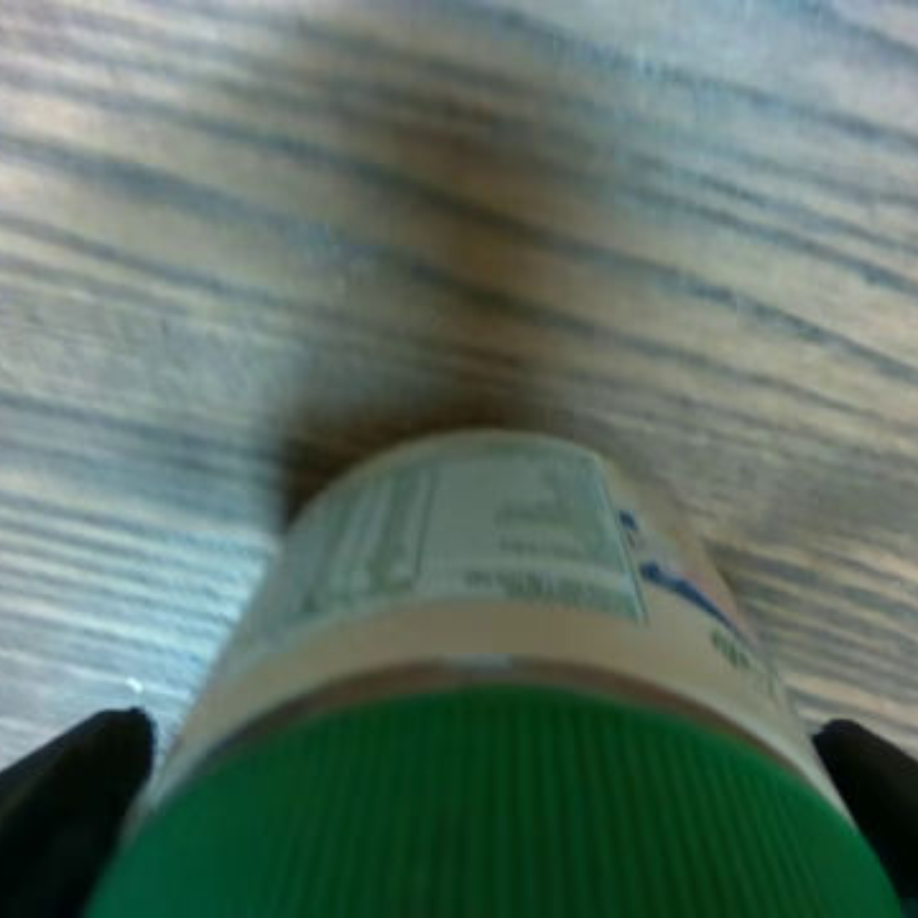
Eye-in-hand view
- Using the usual image convention with the origin at the top-left corner, which has a greater row index: the green ribbed lid near x=493, y=791 or the jar near x=470, y=552?
- The green ribbed lid.
- If the green ribbed lid near x=493, y=791 were put where the jar near x=470, y=552 is and the jar near x=470, y=552 where the green ribbed lid near x=493, y=791 is, would the jar near x=470, y=552 be moving toward the camera?
- Yes.
- If they were matching objects, which would take up more pixels in this wrist-camera shot, the jar near x=470, y=552 or the green ribbed lid near x=493, y=791?
- The green ribbed lid.
